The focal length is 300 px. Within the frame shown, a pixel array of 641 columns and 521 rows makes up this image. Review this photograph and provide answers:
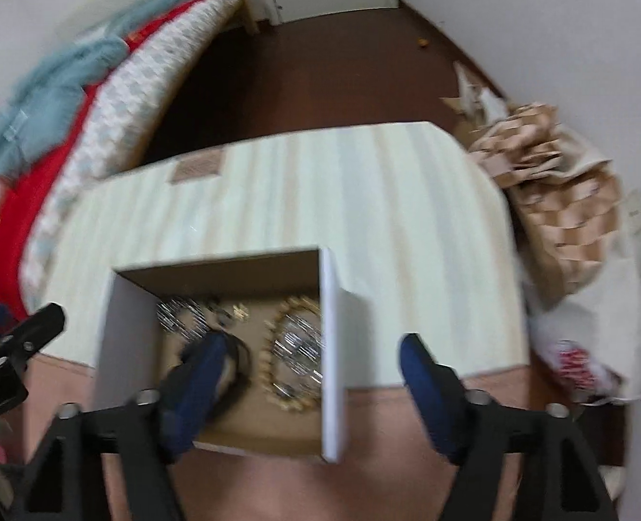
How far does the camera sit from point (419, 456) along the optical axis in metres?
0.171

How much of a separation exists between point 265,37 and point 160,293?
2.022m

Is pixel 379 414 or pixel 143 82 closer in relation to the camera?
pixel 379 414

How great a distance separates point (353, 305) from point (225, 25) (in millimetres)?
2351

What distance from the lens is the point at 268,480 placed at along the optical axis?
0.587 ft

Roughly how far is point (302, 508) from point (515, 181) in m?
0.579

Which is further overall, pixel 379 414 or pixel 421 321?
pixel 421 321

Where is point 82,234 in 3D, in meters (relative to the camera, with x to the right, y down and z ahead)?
(-0.356, -0.040, 0.339)

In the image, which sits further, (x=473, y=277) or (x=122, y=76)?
(x=122, y=76)

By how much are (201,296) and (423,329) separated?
18.7 centimetres

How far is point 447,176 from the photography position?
25.9 cm

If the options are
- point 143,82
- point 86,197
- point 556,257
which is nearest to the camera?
point 86,197

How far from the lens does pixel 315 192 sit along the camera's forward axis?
28.5cm

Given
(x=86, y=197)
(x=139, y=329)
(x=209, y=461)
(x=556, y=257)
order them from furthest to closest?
(x=556, y=257) → (x=86, y=197) → (x=139, y=329) → (x=209, y=461)

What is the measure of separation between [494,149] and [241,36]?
206.2cm

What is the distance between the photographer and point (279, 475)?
180mm

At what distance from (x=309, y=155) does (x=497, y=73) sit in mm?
1076

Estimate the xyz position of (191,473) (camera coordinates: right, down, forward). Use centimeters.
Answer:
(-10.8, 18.1, 18.6)

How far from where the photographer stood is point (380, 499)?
6.32 inches

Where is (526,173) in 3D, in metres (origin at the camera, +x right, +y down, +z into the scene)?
(0.414, -0.173, 0.468)

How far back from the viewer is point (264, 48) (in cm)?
145.6

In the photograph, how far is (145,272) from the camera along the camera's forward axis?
0.666 feet

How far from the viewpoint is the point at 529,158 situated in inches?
18.42
